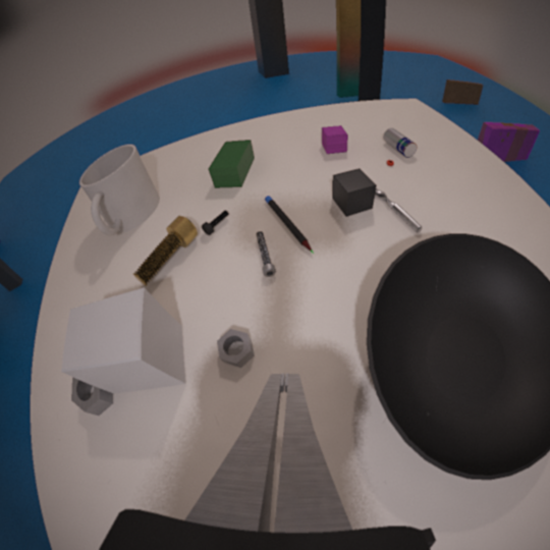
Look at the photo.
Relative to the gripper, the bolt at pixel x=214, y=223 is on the left.
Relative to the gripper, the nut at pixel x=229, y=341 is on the left.
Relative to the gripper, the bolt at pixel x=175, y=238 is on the left.
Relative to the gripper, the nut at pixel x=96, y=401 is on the left.
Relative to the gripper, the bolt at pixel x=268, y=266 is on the left.
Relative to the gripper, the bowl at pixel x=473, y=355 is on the right.
